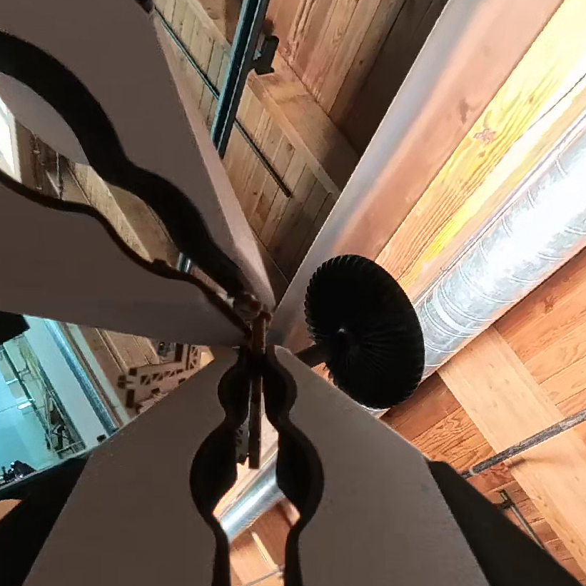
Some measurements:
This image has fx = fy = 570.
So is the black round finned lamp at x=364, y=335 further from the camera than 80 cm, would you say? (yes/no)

Yes

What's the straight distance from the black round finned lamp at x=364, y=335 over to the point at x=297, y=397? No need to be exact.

133 cm

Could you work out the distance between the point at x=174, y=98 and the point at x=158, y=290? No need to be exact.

4 cm

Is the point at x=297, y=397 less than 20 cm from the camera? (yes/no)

Yes

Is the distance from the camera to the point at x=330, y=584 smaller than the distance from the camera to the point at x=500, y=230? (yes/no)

Yes

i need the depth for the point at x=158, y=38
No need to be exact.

11 cm

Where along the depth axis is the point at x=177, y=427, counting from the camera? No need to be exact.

10 cm

